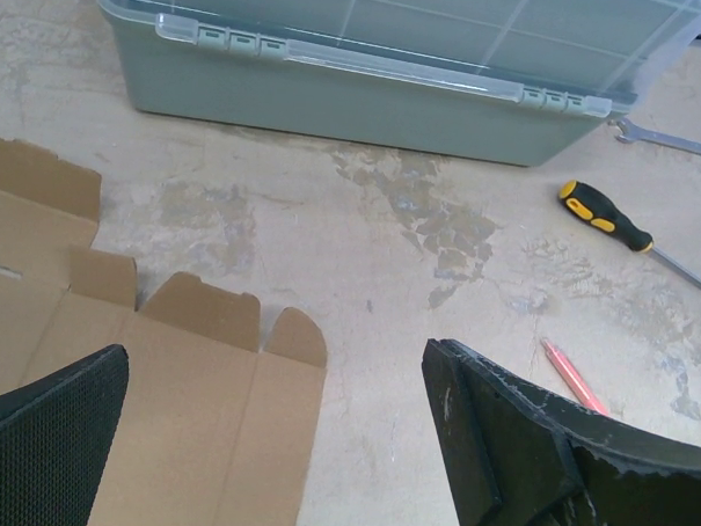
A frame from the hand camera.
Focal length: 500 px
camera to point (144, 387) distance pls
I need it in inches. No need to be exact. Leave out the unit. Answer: 12
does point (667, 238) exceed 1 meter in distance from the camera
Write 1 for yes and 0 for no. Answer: 0
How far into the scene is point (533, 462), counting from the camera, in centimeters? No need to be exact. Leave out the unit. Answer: 9
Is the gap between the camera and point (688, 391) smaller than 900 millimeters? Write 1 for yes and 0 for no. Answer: 1
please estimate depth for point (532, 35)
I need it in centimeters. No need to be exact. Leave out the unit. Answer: 36
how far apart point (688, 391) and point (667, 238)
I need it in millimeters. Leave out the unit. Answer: 165
